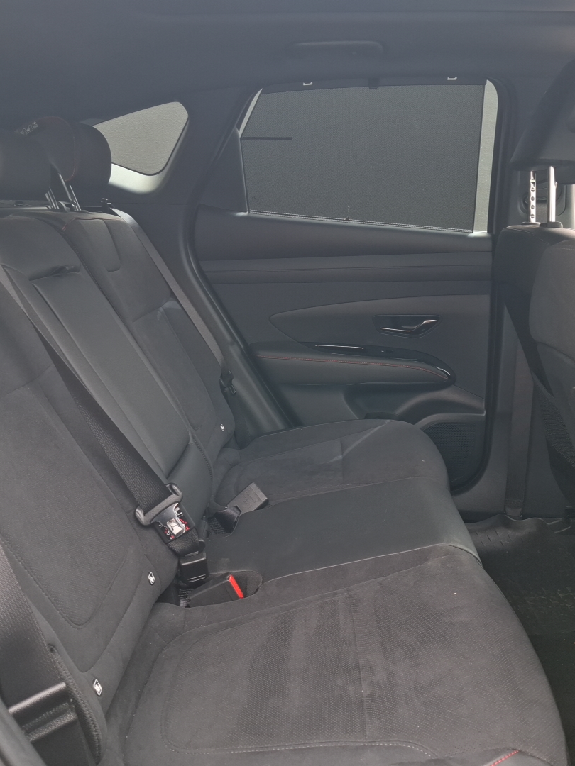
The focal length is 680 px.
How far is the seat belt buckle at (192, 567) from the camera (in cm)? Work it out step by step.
Endpoints: (194, 551), (194, 588)
Physical size ≈ 5.6 cm
Size in the image = 588 − 551 = 37 px
Distance = focal length × physical size / size in the image = 680 × 5.6 / 37 = 102.9 cm
